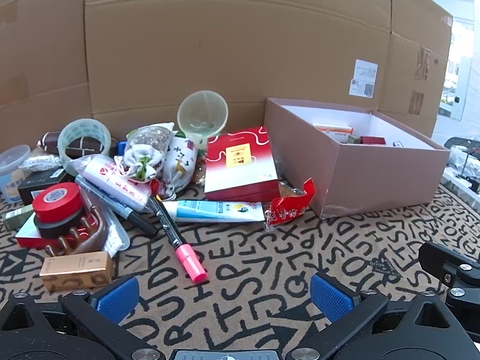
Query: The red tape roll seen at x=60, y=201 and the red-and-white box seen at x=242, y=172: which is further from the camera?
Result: red-and-white box
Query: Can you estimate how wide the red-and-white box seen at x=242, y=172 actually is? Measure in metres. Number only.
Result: 0.101
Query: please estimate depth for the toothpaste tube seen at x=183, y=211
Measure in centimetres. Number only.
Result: 35.6
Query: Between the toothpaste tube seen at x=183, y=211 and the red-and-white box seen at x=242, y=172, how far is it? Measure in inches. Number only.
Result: 3.9
